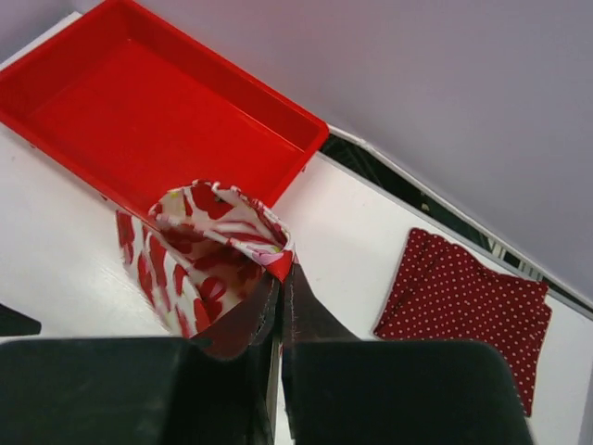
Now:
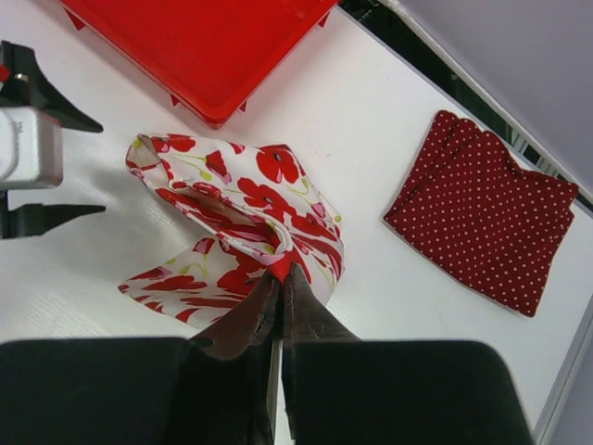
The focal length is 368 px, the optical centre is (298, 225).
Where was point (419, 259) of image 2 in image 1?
hidden
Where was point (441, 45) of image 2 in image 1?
[407, 172]
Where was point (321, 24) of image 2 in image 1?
[303, 170]
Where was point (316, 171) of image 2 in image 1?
hidden
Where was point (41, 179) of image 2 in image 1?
hidden
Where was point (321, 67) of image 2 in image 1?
[305, 204]
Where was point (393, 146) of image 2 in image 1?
[375, 265]
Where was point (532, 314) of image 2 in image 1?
[528, 414]
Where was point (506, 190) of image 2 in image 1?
[482, 293]
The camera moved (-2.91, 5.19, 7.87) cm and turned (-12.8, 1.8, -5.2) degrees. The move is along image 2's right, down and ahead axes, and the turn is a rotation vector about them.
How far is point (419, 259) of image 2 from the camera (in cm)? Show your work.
Same point in image 1: hidden, so can't triangulate
Depth by eye ≈ 49.6 cm
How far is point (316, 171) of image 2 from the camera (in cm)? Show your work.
Same point in image 1: hidden, so can't triangulate
Depth by eye ≈ 48.3 cm
